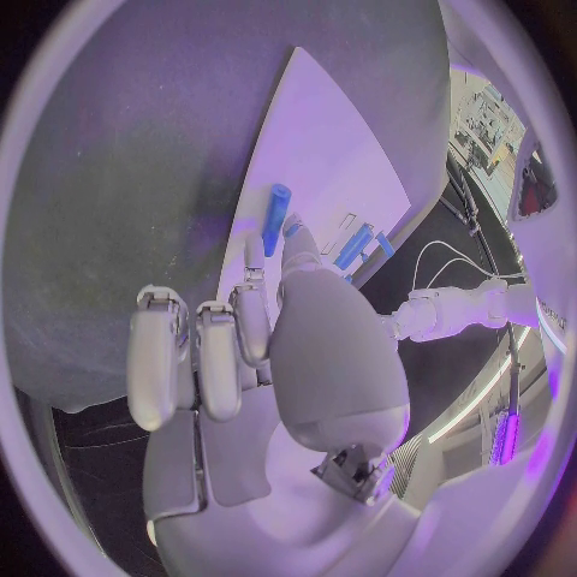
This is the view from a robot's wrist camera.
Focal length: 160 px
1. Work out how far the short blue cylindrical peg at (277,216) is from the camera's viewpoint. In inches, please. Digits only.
5
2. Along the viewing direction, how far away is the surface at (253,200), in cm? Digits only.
11
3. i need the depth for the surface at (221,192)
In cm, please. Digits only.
9
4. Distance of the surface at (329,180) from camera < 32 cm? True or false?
true
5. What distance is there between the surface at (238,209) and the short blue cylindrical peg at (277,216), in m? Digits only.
0.03
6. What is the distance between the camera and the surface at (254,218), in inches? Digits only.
5
